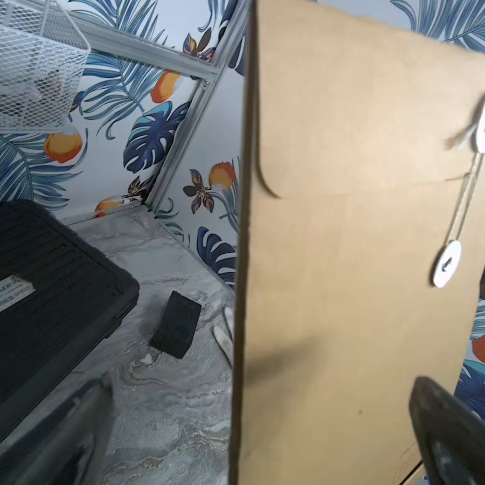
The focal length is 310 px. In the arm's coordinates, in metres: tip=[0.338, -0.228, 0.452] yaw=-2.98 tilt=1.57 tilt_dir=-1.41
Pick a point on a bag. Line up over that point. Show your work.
Bag: pixel (353, 294)
Going straight down, the gripper lands at: (239, 423)
Error right in the image ~ 0.026 m
Error up in the image ~ 0.034 m
Image right, in the arm's axes = (cos(yaw), sin(yaw)) = (cos(-2.98), sin(-2.98)) = (-0.987, -0.161)
Image up, in the arm's axes = (-sin(yaw), cos(yaw)) = (0.161, -0.987)
Move = error right * image right + error up * image up = 0.026 * (-0.987, -0.161) + 0.034 * (0.161, -0.987) = (-0.020, -0.038) m
Goal = tip + move = (0.338, -0.228) + (-0.020, -0.038) = (0.318, -0.266) m
Length of the move = sqrt((-0.020)**2 + (-0.038)**2) = 0.043 m
Lined up before the move (within 0.02 m)? 0.043 >= 0.02, so no
